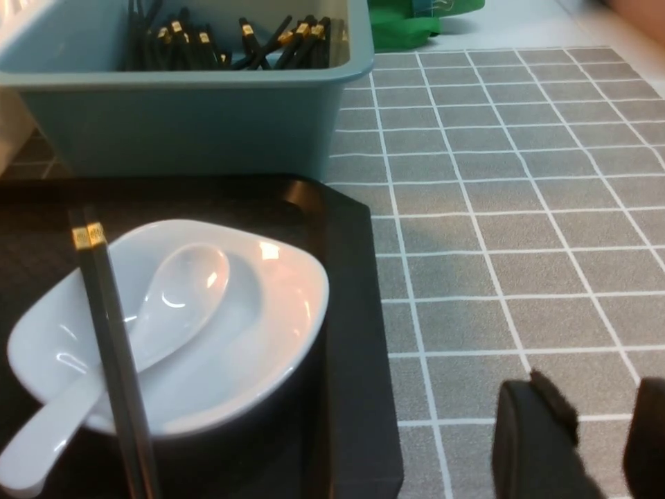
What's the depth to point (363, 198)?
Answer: roughly 409 millimetres
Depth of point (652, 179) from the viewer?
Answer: roughly 411 millimetres
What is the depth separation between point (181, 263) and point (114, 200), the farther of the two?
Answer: roughly 86 millimetres
